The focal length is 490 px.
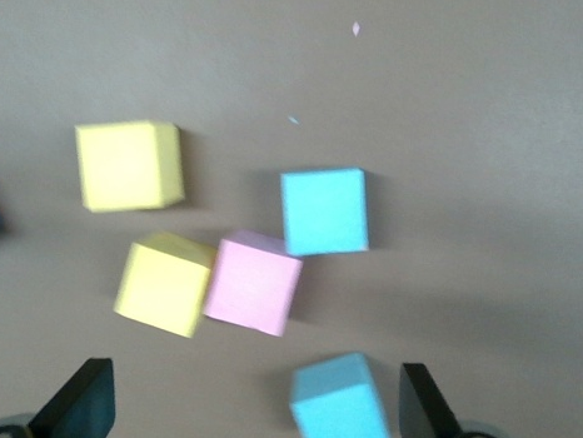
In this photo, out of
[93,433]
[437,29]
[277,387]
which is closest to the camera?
[93,433]

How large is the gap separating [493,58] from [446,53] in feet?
0.128

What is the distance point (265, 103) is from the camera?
0.413 metres

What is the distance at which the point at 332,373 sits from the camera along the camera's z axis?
420 millimetres

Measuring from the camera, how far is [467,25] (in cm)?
39.3

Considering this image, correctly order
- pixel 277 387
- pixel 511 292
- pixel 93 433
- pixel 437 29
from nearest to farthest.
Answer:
pixel 93 433 → pixel 437 29 → pixel 511 292 → pixel 277 387

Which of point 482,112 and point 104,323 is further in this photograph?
point 104,323

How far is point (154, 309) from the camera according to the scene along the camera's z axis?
0.382 meters

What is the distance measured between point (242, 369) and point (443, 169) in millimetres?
256

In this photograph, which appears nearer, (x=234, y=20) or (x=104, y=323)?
(x=234, y=20)

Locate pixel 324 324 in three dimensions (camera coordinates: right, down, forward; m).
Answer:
(0.030, 0.095, 0.441)

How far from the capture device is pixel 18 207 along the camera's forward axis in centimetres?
44.2

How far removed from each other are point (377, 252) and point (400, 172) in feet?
0.239

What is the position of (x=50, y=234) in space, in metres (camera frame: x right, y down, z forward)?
(-0.222, 0.014, 0.444)

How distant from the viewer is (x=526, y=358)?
43.3cm

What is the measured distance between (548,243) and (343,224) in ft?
0.622

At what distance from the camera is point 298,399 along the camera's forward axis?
1.298ft

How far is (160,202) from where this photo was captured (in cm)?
37.3

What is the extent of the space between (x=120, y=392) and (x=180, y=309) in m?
0.147

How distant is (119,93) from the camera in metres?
0.420

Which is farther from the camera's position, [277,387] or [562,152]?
[277,387]

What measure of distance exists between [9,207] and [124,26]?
196mm

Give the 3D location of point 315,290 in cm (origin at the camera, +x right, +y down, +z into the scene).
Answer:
(2.2, 6.4, 43.7)
